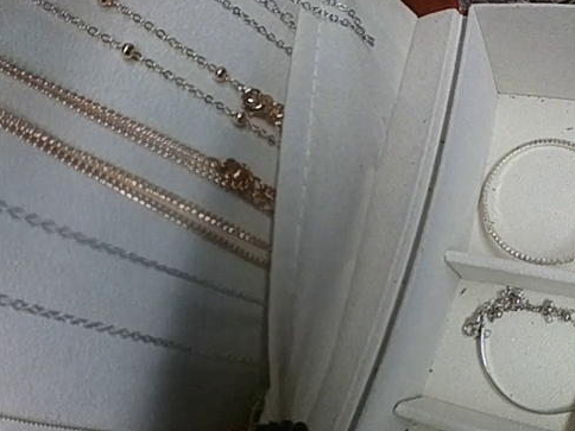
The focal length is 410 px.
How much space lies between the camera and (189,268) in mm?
96

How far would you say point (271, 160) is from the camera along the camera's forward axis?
10.6 cm

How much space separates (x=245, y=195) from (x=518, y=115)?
0.445 ft

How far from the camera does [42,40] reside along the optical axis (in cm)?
7.0

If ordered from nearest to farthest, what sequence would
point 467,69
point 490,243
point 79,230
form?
point 79,230 < point 467,69 < point 490,243

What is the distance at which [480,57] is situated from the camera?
5.48 inches

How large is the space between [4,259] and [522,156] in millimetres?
185

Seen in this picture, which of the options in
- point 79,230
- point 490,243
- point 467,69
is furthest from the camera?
point 490,243

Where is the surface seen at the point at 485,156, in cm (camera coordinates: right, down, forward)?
(8.5, -2.6, 16.1)

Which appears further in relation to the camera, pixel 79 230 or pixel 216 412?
pixel 216 412

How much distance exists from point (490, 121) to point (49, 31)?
165 millimetres

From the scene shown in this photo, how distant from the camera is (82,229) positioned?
80 mm

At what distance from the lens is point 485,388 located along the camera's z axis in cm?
13.7

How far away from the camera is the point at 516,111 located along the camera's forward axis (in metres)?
0.163

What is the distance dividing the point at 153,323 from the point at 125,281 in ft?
0.041

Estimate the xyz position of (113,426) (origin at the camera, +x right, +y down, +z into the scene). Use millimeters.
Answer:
(-43, 52, 85)

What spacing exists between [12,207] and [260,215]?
0.061 meters

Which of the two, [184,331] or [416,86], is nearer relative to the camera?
[184,331]

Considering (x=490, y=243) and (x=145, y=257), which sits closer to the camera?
(x=145, y=257)

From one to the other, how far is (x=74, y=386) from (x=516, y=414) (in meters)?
0.148

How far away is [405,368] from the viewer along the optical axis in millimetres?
126

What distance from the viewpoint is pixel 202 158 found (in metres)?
0.096

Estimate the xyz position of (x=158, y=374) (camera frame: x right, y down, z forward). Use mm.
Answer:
(-31, 39, 91)
